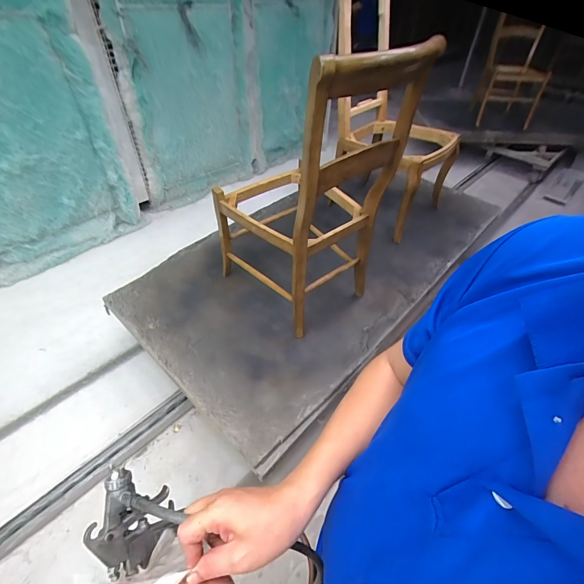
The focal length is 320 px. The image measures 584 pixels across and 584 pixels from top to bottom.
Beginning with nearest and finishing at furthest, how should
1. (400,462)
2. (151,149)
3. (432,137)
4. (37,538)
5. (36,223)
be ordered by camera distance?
(400,462)
(37,538)
(432,137)
(36,223)
(151,149)

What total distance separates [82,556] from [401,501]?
1388 millimetres

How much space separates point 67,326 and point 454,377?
2033mm

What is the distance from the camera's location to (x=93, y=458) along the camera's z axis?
1259mm

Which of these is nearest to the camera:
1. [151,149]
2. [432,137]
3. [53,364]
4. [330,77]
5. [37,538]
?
[330,77]

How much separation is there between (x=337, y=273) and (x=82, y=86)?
1677 millimetres

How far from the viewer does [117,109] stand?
188.7cm

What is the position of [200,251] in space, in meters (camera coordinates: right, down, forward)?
(-0.465, -0.207, 1.639)

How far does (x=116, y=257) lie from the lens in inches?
84.59

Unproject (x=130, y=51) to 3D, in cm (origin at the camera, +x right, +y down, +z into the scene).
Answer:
(-85.2, -127.1, 171.3)

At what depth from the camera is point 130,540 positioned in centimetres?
40.0

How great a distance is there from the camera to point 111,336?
1.730 metres

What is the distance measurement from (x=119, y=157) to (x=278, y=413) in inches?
73.61

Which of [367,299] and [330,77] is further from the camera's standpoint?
[367,299]

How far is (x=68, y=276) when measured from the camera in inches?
79.93

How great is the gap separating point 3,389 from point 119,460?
2.328ft

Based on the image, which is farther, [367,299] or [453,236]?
[453,236]

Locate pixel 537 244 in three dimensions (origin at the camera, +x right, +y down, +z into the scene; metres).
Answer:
(0.187, -0.036, 0.248)

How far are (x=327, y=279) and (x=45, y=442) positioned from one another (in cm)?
135.7

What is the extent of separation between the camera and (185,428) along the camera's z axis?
4.641 feet

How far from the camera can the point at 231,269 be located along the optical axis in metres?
1.442

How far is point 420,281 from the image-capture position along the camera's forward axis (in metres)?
1.501

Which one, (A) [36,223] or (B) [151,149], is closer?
(A) [36,223]
